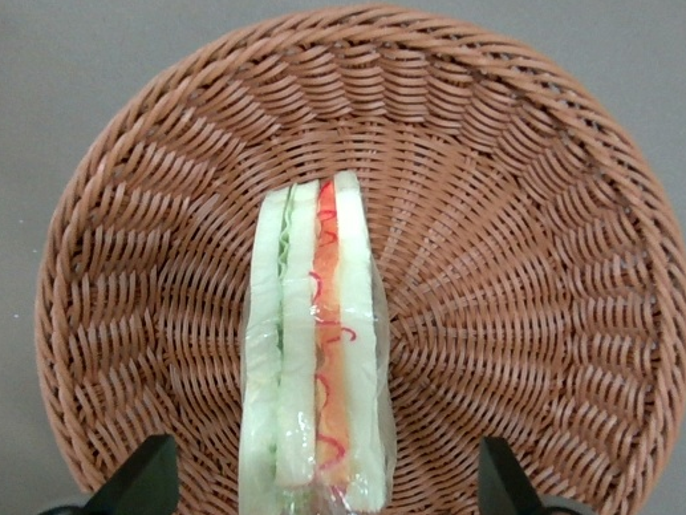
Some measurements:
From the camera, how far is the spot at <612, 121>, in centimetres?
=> about 20.7 cm
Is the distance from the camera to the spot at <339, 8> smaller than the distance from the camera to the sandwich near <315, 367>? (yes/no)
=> no
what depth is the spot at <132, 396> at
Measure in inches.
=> about 10.3 in
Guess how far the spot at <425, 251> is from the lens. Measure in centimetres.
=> about 25.9 cm
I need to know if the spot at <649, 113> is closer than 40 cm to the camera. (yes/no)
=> yes
